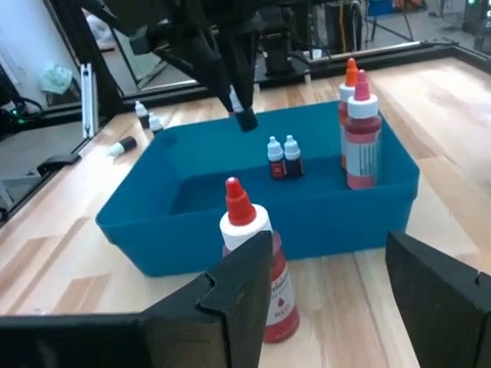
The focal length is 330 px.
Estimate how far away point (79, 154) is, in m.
0.56
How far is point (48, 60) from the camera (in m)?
3.04
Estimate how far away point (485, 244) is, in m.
0.27
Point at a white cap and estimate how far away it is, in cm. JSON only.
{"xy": [293, 152], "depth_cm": 36.9}
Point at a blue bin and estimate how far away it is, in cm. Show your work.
Location: (318, 208)
Endpoints: (100, 211), (415, 166)
Apparent size = sqrt((415 - 100)**2 + (211 - 166)**2) = 318 px
Actual size ~ 24.9 cm
Distance = focal length * actual size / apparent size = 330 * 24.9 / 318 = 25.8 cm
